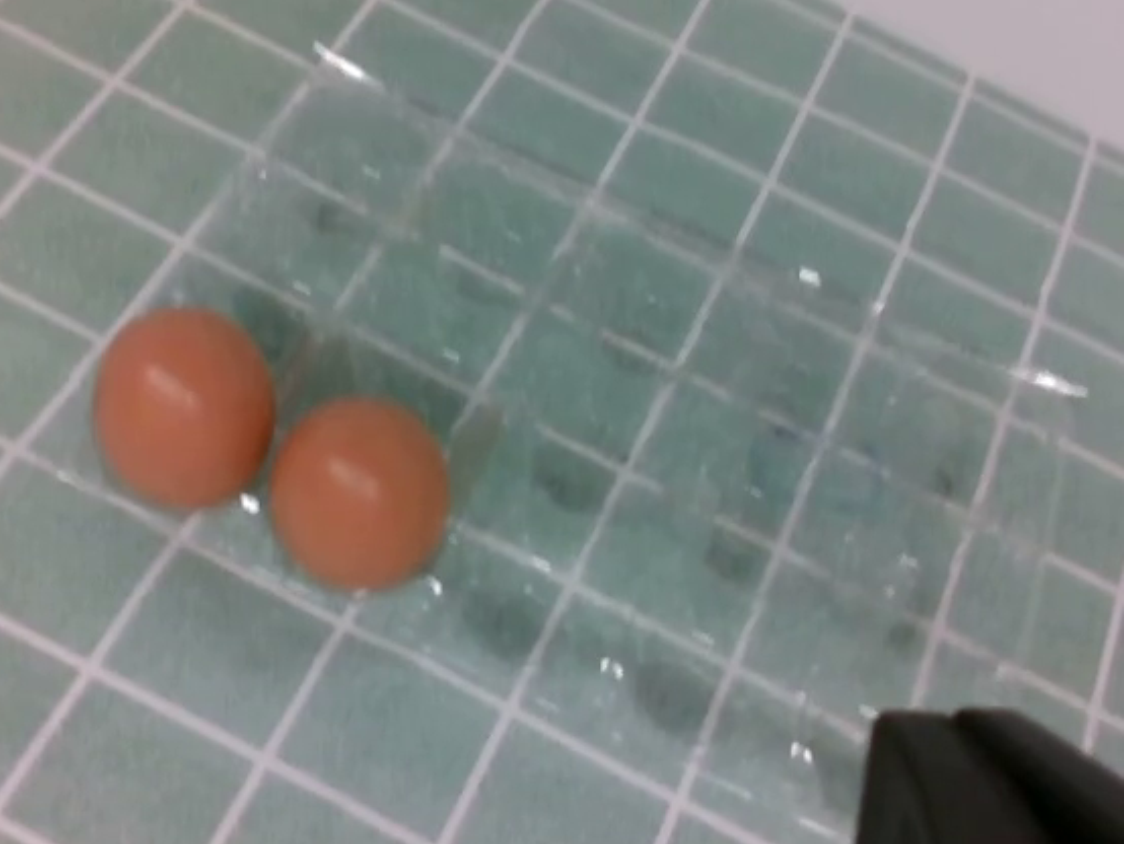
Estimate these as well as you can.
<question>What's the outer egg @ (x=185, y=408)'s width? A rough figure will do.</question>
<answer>4 cm</answer>
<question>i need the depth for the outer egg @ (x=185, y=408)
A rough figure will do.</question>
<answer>28 cm</answer>
